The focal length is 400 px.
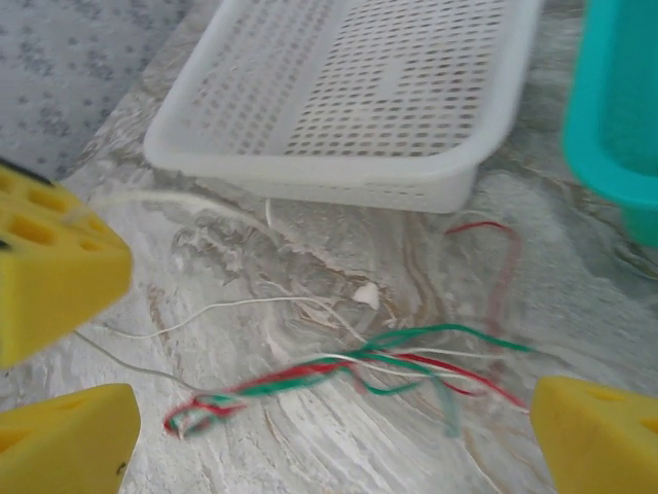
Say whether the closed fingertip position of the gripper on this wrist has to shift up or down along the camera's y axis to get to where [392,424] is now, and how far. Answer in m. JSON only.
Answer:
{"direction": "down", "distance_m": 0.072}

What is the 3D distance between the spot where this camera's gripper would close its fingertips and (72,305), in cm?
7.6

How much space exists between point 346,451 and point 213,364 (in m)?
0.13

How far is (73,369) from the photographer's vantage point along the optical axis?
0.38 metres

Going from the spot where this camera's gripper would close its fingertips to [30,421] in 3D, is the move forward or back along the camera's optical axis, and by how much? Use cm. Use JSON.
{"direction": "back", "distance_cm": 2.1}

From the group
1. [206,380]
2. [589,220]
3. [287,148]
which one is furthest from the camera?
[287,148]

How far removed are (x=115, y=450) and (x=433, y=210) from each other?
0.24m

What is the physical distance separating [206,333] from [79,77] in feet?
1.72

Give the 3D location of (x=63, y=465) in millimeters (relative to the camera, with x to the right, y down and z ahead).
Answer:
(-47, 39, 70)

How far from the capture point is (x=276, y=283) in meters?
0.33

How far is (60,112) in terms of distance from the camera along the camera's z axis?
609 millimetres

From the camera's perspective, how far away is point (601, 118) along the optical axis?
0.538 ft

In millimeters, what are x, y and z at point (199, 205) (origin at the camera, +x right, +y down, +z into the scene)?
(-135, -44, 414)

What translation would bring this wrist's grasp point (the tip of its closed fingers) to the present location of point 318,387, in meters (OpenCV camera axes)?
(-0.009, 0.060, 0.180)

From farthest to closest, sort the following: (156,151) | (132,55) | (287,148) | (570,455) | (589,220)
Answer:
1. (132,55)
2. (287,148)
3. (156,151)
4. (589,220)
5. (570,455)

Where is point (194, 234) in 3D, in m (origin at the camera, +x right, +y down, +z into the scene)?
(-0.134, -0.013, 0.397)

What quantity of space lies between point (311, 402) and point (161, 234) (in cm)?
25.1

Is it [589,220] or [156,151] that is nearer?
[589,220]

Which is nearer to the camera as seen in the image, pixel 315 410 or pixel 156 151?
pixel 315 410

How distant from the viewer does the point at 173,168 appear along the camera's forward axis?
0.28 metres

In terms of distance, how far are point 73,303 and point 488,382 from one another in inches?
8.37

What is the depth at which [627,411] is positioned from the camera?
0.07 m

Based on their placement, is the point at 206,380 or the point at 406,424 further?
the point at 206,380

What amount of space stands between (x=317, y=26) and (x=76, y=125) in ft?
1.45

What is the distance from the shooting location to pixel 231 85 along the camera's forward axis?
14.00 inches

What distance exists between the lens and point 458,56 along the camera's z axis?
347mm

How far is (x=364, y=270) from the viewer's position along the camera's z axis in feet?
0.98
